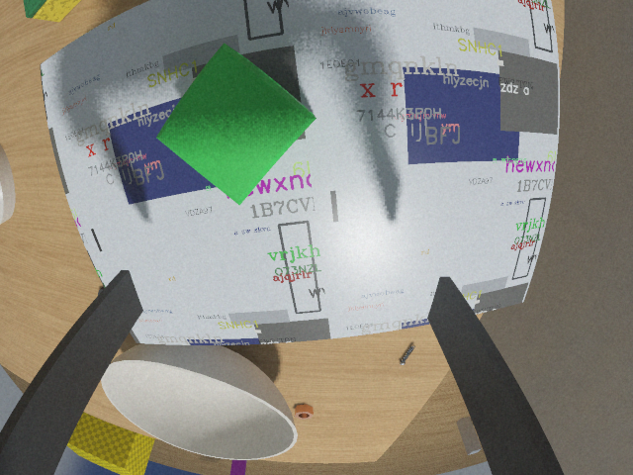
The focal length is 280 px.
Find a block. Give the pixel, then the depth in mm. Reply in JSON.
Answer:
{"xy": [234, 124], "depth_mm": 68}

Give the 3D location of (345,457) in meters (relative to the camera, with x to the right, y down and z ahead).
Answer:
(0.049, 0.369, 0.373)

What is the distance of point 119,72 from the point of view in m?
0.08

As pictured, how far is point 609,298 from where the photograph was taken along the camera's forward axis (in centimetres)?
27.9

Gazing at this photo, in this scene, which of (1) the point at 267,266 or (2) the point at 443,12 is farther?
(1) the point at 267,266

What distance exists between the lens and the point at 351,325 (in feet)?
0.47

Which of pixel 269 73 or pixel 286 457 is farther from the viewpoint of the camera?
pixel 286 457

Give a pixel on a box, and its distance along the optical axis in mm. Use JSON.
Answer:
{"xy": [352, 190], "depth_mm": 112}

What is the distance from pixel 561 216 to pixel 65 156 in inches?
27.21

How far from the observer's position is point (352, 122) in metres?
0.10

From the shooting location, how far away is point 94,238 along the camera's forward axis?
0.388ft

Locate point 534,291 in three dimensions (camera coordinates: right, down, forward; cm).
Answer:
(46.8, 11.6, 47.4)

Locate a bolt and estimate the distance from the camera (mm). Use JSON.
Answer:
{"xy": [406, 354], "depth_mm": 239}

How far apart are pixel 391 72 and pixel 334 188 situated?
51mm

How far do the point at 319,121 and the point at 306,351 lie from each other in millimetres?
201

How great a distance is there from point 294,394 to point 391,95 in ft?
0.94

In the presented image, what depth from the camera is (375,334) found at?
23.0cm

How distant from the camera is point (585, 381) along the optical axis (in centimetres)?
28.6

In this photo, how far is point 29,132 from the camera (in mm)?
137

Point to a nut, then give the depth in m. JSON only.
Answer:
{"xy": [304, 412], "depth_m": 0.272}

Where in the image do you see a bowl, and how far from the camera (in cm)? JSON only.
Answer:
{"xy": [201, 401], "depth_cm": 26.2}

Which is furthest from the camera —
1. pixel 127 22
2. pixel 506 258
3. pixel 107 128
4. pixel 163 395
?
pixel 163 395
